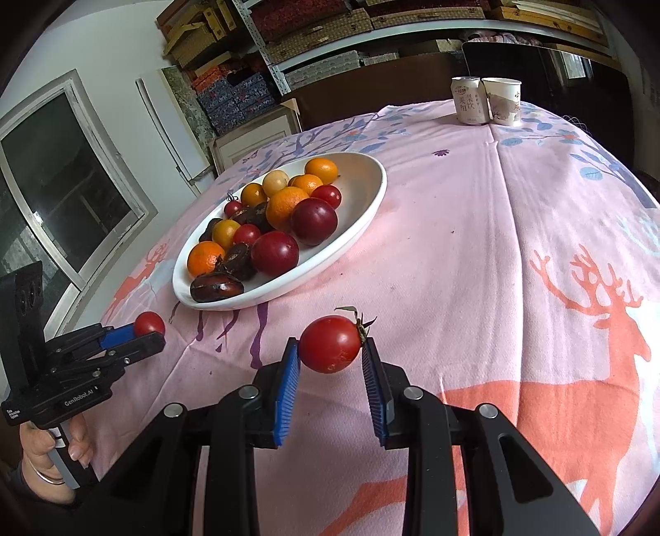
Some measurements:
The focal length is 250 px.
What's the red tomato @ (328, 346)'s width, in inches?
1.0 inches
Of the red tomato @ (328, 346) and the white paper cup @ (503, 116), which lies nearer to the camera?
The red tomato
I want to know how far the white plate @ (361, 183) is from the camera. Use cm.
25.6 centimeters
